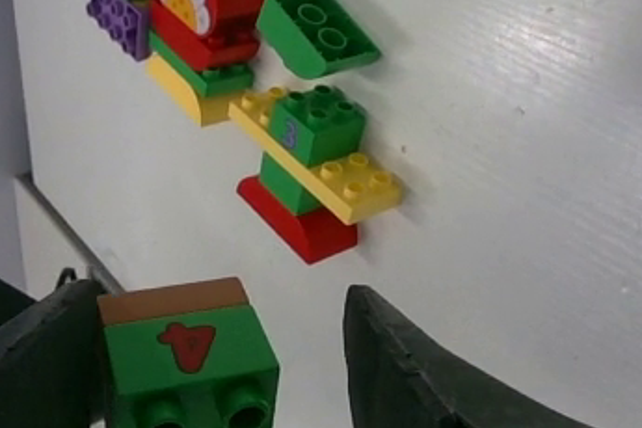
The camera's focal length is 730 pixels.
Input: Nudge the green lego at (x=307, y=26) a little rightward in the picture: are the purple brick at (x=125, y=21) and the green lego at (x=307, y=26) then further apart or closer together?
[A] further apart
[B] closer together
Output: [A] further apart
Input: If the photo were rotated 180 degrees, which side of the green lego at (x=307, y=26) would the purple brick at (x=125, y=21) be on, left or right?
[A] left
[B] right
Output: [B] right
